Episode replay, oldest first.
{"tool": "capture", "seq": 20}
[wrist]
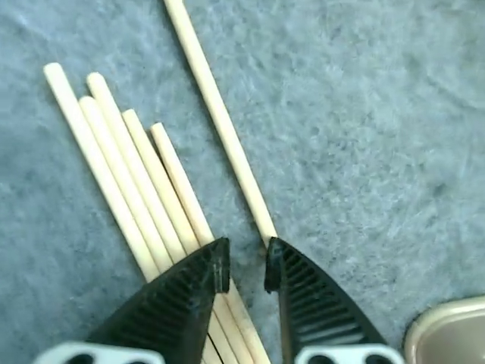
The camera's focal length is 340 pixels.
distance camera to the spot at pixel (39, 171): 122 mm.
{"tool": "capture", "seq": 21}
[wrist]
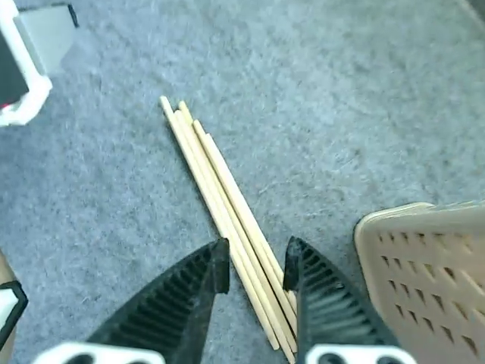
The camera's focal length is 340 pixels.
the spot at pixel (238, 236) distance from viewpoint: 240 mm.
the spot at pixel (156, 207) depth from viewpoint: 238 mm.
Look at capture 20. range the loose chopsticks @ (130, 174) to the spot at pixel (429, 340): 131 mm.
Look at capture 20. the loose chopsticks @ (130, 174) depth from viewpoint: 121 mm.
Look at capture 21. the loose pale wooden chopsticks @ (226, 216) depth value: 239 mm.
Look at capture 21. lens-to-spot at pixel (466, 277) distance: 146 mm.
